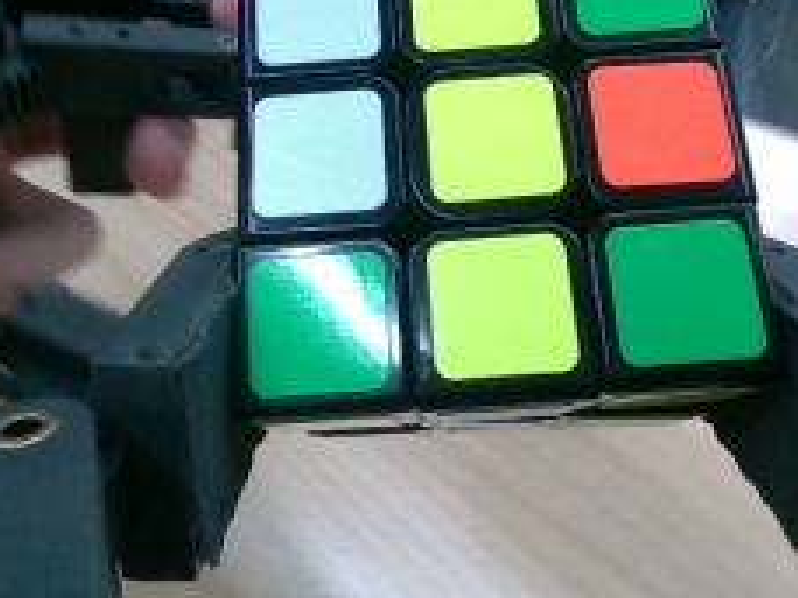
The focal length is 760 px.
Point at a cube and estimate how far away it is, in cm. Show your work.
Pixel: (495, 155)
Opposite edges: (244, 194), (747, 163)
Size in the image = √((747 - 244)² + (194 - 163)²) = 504 px
True size ≈ 5.8 cm
Distance = focal length · true size / size in the image = 760 · 5.8 / 504 = 8.7 cm
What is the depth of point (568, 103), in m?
0.089
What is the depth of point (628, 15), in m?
0.092
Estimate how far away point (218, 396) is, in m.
0.077
